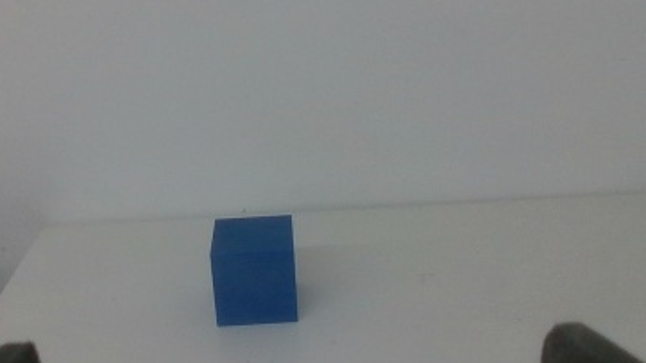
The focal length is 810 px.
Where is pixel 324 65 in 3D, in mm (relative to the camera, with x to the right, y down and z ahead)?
(1, -88, 617)

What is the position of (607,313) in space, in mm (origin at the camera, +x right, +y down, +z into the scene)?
(171, 80, 501)

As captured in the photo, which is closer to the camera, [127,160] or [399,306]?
[399,306]

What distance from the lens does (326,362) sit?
465 millimetres

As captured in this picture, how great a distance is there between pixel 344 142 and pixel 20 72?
10.06 inches

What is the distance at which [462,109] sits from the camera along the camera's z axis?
63.6cm

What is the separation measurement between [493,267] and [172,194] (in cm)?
25.9

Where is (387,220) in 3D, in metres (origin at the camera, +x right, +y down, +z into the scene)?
(0.051, 0.031, 0.645)

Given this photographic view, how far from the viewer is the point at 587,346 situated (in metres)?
0.11

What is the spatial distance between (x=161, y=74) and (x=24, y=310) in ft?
0.66

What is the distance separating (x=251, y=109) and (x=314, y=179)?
0.252 feet

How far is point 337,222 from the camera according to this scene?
25.46 inches

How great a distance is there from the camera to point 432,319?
0.50 metres

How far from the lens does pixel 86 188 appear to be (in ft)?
2.13

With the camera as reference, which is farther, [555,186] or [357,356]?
[555,186]

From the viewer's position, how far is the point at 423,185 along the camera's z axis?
0.66m

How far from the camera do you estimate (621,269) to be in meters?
0.55

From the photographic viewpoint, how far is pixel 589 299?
518 mm

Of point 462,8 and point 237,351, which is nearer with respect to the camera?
point 237,351

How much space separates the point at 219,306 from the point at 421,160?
8.99 inches

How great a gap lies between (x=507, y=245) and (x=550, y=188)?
3.84 inches
